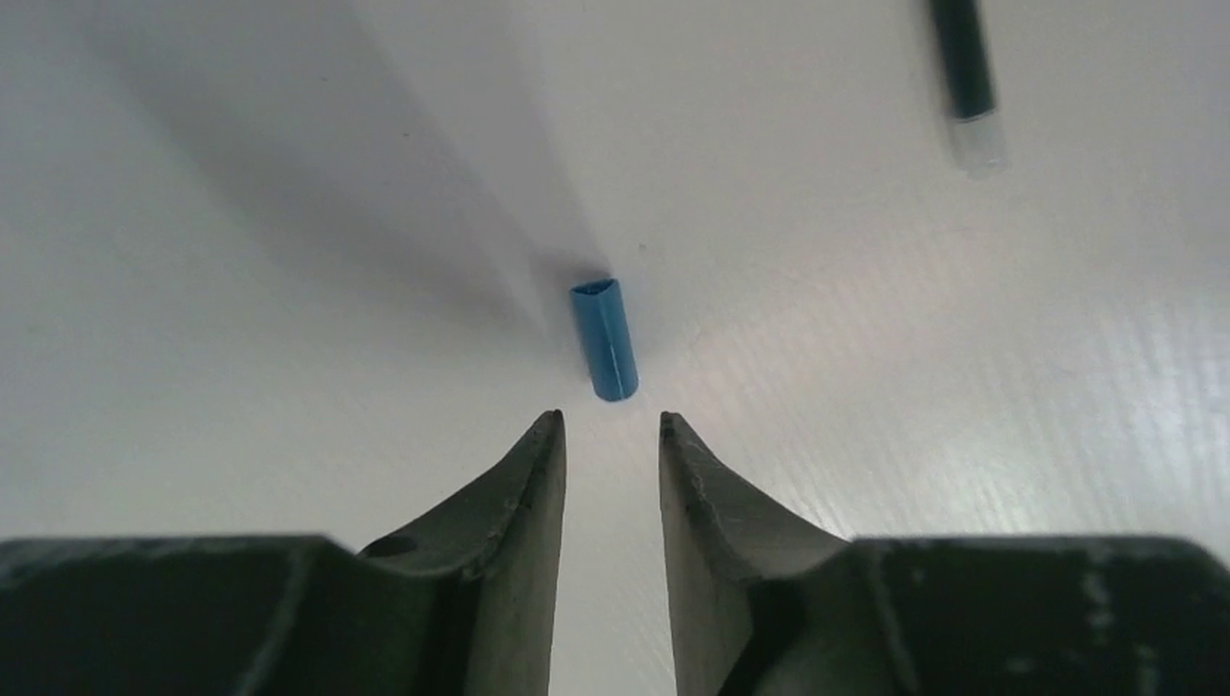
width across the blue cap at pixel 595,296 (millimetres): 12
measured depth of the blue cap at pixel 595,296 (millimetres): 156
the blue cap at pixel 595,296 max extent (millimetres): 33
